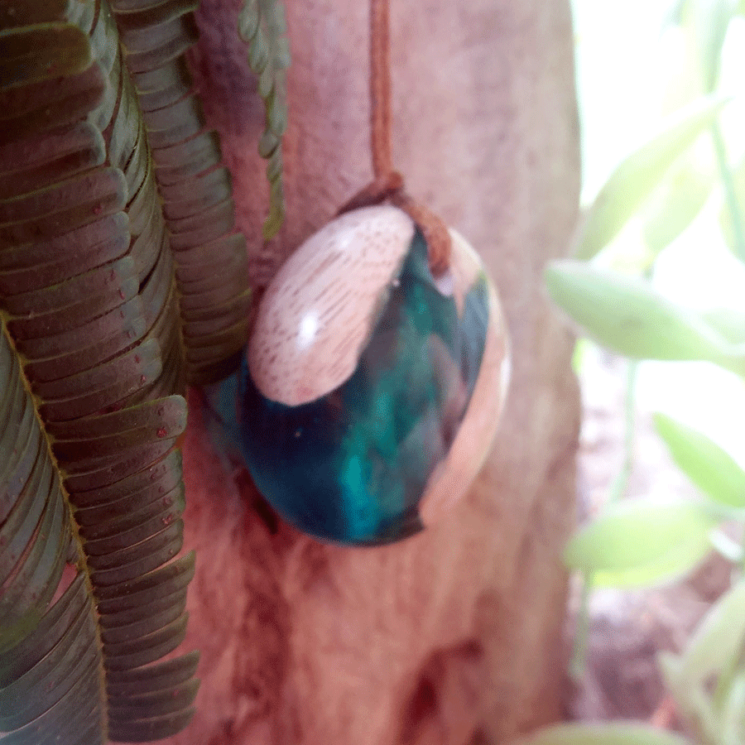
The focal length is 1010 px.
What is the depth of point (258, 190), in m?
0.13
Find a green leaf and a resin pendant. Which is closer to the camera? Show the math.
Green leaf: pixel (641, 175), depth ≈ 15.3 cm
Resin pendant: pixel (368, 380), depth ≈ 11.2 cm
Depths: 11.2 < 15.3
Closer to the camera: resin pendant
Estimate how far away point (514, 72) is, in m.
0.16
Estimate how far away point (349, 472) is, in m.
0.11
